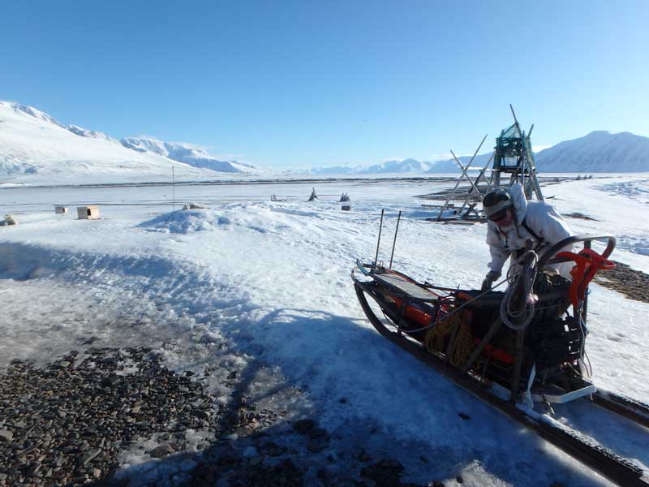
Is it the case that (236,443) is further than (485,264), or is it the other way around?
(485,264)

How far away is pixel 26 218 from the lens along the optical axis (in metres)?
15.6

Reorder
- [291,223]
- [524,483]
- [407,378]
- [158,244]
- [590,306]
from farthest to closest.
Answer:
[291,223] > [158,244] > [590,306] > [407,378] > [524,483]

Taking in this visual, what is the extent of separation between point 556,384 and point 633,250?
1156 cm

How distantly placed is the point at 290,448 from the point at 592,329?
190 inches

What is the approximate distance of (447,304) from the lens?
13.8 feet

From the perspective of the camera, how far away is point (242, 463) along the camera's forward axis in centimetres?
290

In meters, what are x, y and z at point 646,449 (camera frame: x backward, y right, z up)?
(-3.04, 2.67, -1.70)

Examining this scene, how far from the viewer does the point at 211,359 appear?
4441 mm

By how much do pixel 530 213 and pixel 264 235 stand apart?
25.9ft

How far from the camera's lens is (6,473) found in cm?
279

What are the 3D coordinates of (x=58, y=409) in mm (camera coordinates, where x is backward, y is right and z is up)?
(-3564, -2584, -1608)

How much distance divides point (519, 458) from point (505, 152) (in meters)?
16.2

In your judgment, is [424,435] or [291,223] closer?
[424,435]

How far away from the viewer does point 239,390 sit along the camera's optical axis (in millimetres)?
3865

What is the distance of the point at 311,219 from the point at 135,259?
7.91 meters

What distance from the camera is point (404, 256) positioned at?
9602mm

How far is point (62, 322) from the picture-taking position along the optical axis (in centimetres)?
555

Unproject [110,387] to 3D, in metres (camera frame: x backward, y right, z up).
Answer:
(-3.94, -2.29, -1.54)

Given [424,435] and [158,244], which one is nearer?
[424,435]

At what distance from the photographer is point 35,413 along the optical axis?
350 cm

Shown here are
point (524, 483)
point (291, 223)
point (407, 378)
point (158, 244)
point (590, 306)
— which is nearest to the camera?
point (524, 483)

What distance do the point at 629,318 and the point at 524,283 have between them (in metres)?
4.41
